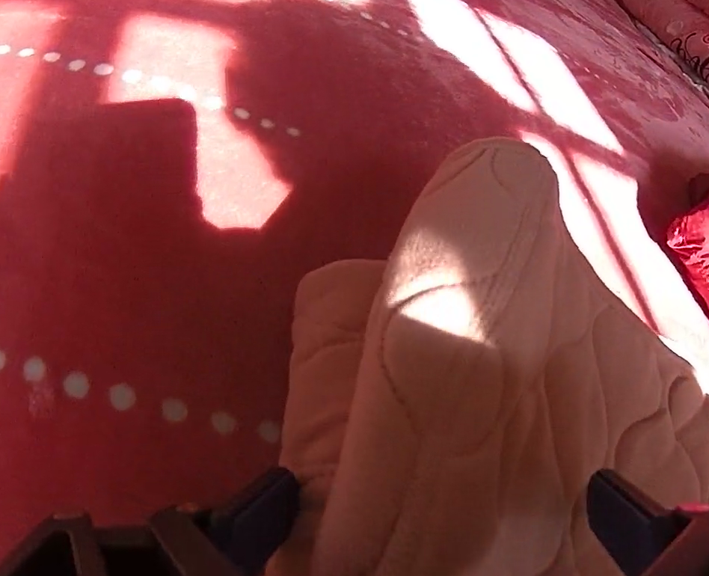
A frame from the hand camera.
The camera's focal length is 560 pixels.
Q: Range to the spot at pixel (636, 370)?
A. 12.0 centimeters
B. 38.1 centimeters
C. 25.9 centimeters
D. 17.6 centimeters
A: D. 17.6 centimeters
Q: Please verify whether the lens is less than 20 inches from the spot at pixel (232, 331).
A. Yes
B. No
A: A. Yes
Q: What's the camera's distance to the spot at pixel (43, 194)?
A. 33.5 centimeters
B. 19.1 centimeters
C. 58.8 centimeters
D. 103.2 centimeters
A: B. 19.1 centimeters
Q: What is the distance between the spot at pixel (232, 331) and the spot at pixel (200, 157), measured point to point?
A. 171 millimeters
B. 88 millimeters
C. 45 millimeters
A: B. 88 millimeters
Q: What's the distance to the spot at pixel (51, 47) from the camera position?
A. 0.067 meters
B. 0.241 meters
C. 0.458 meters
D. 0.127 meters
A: B. 0.241 meters
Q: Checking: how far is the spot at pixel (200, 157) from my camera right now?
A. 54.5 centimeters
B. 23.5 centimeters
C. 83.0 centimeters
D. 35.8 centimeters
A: B. 23.5 centimeters
